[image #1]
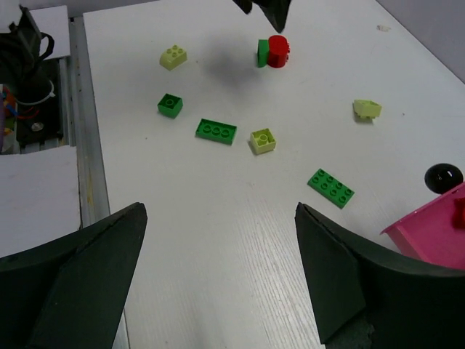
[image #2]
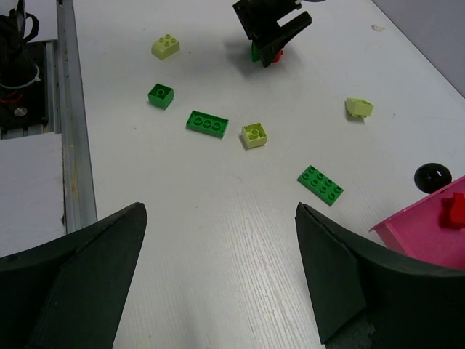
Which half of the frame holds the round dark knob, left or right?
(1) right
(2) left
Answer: (1) right
